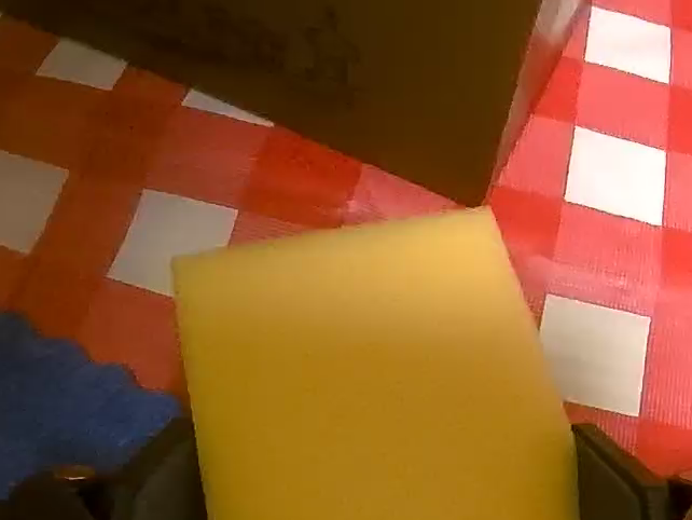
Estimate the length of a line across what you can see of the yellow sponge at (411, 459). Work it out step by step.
Real span: about 6.2 cm
Opposite edges: (206, 493), (570, 434)
Apparent span = sqrt((570 - 206)^2 + (493 - 434)^2) = 369 px
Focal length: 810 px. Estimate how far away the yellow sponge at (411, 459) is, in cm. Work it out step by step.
Depth = focal length * real span / apparent span = 810 * 6.2 / 369 = 13.6 cm
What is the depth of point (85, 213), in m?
0.205
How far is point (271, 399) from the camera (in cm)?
13.5
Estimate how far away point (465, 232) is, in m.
0.156
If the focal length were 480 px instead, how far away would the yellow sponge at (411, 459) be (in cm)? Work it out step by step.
Depth = focal length * real span / apparent span = 480 * 6.2 / 369 = 8.1 cm
